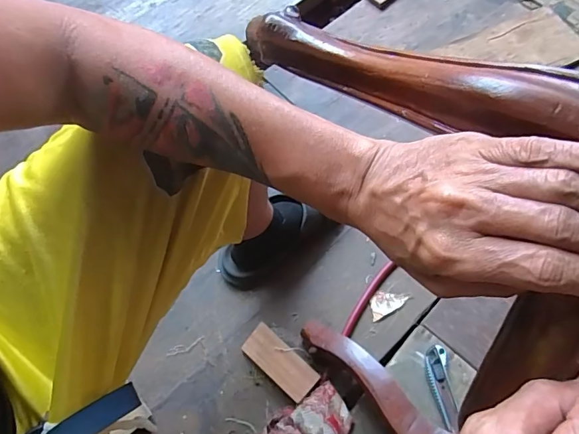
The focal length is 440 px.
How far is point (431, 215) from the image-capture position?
22.5 centimetres

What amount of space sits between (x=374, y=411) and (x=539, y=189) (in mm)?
570

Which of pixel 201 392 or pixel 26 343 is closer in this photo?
pixel 26 343

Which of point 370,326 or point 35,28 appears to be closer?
point 35,28

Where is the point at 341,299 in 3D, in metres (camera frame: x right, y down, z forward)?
(0.092, 0.146, 0.773)

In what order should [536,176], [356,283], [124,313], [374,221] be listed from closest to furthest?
[536,176], [374,221], [124,313], [356,283]

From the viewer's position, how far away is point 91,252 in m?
0.337

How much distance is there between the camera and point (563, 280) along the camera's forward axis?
0.199m

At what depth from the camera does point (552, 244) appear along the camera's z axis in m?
0.202

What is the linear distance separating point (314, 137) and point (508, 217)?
125 millimetres

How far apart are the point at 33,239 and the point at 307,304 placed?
0.502m

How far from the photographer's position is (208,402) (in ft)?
2.309

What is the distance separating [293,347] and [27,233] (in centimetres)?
48.7

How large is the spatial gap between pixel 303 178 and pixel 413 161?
2.72 inches

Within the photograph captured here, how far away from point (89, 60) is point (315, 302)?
0.585m

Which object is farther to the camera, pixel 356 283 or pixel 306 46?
pixel 356 283

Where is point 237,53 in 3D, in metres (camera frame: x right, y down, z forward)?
(-0.045, -0.142, 0.378)

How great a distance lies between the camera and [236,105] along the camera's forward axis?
28.0cm

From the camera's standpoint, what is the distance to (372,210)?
270 mm

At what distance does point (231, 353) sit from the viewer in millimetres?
733

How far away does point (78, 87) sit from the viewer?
0.898ft

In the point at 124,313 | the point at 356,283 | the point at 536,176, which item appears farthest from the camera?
the point at 356,283

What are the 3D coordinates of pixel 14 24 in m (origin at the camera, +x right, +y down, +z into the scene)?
(-0.156, -0.109, 0.248)
